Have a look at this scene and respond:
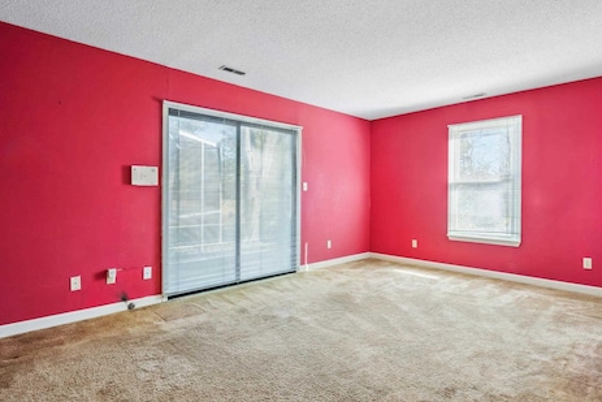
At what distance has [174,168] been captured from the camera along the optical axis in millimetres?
3880

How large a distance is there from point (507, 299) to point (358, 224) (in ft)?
8.90

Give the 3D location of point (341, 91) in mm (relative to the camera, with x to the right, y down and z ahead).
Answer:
(521, -1394, 4654)

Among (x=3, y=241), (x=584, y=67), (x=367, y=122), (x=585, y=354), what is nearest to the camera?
(x=585, y=354)

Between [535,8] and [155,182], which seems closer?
[535,8]

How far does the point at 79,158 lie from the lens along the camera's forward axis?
3.29 metres

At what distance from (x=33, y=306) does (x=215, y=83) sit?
9.19 feet

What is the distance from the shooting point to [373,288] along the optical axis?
428cm

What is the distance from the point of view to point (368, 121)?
6277 mm

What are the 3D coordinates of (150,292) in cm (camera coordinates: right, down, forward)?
(-153, 93, 372)

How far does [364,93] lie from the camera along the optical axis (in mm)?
4689

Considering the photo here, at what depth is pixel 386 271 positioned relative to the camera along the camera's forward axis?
5184mm

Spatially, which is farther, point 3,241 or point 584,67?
point 584,67

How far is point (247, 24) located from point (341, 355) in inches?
102

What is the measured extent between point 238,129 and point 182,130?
2.38 feet

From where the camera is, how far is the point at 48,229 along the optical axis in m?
3.12

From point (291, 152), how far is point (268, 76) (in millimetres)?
1253

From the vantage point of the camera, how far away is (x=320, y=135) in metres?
5.47

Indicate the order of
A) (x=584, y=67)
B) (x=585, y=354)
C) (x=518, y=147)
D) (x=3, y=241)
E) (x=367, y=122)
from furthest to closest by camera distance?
(x=367, y=122) → (x=518, y=147) → (x=584, y=67) → (x=3, y=241) → (x=585, y=354)

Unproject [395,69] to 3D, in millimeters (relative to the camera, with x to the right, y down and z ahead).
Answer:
(1002, -1379, 3816)

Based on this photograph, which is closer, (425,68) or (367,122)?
(425,68)

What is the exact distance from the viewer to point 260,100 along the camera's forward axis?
4697mm

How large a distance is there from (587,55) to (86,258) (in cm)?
499
